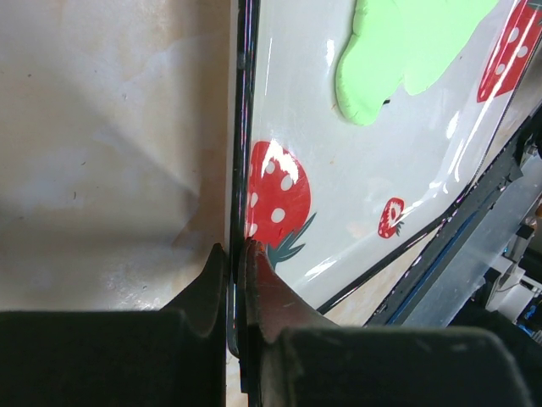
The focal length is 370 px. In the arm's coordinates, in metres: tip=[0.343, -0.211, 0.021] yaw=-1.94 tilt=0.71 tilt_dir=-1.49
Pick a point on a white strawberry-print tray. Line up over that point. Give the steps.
White strawberry-print tray: at (354, 186)
Going straight down, the gripper lands at: (226, 239)
Error right in the image ≈ 0.088 m
Error up in the image ≈ -0.007 m (as if seen from straight overhead; perspective puts the point's pixel above the landing spot)
Image right, in the arm's axes = (cos(yaw), sin(yaw)) = (cos(-1.94), sin(-1.94)) = (-0.361, -0.933)
Image up, in the arm's axes = (-sin(yaw), cos(yaw)) = (0.933, -0.361)
Move = error right * image right + error up * image up = 0.088 * (-0.361, -0.933) + (-0.007) * (0.933, -0.361) = (-0.038, -0.080) m
New position = tip + move = (0.343, -0.211) + (-0.038, -0.080) = (0.305, -0.291) m
Distance to move = sqrt((-0.038)^2 + (-0.080)^2) = 0.089 m
Lined up before the move (within 0.02 m)? 0.089 >= 0.02, so no
